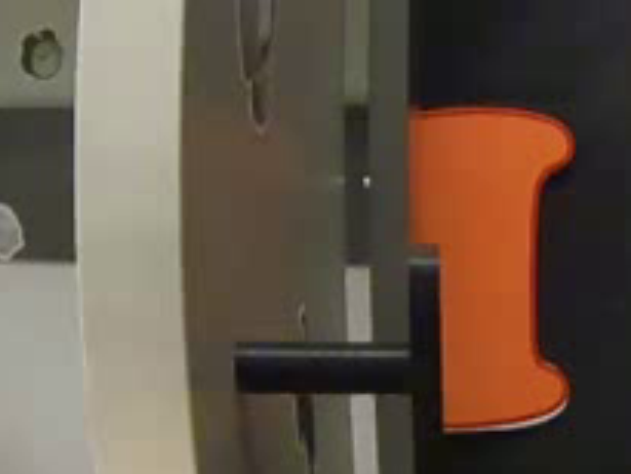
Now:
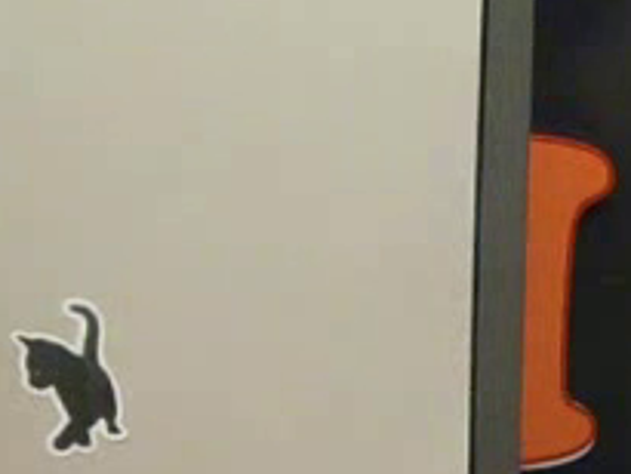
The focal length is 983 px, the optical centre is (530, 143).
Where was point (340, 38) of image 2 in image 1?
hidden
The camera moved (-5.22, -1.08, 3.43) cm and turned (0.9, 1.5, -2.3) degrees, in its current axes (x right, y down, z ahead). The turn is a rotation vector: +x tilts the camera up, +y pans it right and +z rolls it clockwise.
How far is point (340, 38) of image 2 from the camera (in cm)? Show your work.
Match in image 1: hidden, so can't triangulate
Depth by eye ≈ 30.3 cm
